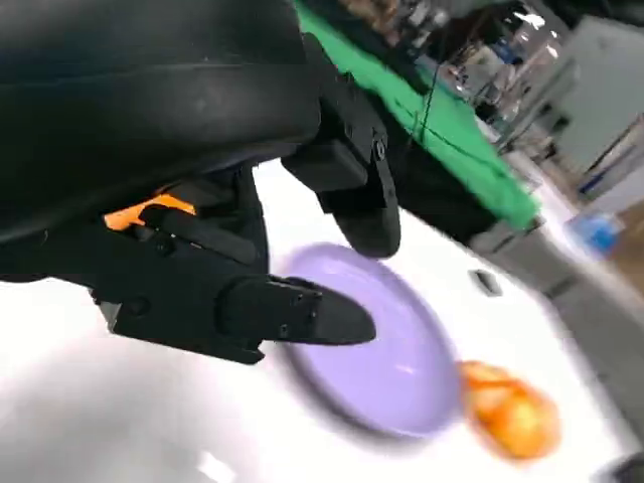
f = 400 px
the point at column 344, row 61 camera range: 74.1cm
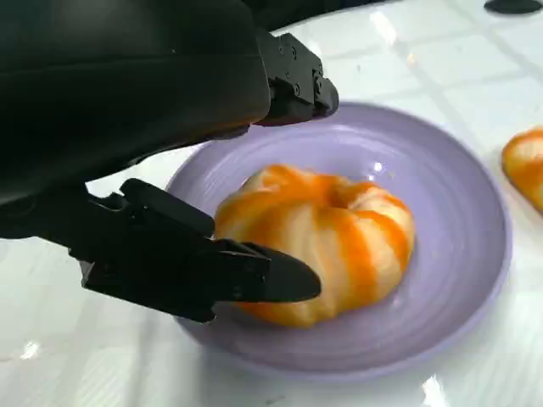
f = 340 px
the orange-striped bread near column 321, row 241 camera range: 14.5cm
